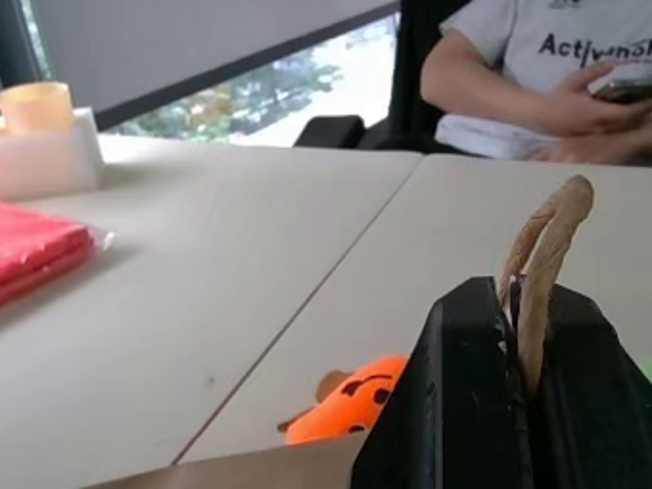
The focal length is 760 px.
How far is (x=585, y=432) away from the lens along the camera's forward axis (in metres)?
0.061

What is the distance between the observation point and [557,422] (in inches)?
2.47

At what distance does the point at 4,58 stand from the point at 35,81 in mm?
68

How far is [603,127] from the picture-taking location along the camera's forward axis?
88.8 centimetres

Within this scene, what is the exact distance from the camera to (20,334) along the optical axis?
1.692 feet

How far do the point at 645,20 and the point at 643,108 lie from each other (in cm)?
19.2

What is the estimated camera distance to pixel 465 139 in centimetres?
104.4

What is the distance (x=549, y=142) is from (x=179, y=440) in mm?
698

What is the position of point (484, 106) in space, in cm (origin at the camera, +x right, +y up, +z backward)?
(21.5, 18.7, -100.5)

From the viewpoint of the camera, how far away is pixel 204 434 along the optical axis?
1.306 ft

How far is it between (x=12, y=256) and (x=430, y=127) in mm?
774

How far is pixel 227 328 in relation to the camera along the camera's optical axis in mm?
491

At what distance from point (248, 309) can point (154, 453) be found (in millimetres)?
140

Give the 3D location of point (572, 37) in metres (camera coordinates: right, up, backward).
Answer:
(0.338, 0.285, -1.002)

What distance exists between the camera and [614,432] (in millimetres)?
61

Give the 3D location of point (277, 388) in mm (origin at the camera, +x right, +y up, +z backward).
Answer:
(-26, -80, -426)

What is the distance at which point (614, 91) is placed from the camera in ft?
2.831
